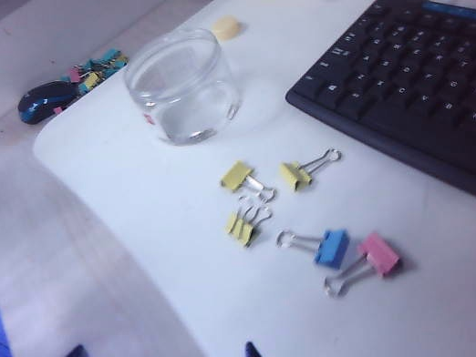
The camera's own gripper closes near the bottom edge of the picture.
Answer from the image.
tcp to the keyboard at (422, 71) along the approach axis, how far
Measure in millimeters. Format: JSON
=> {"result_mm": 264}
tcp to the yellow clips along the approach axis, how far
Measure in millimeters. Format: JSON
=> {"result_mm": 196}
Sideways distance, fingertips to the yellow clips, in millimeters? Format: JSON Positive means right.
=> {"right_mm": 33}
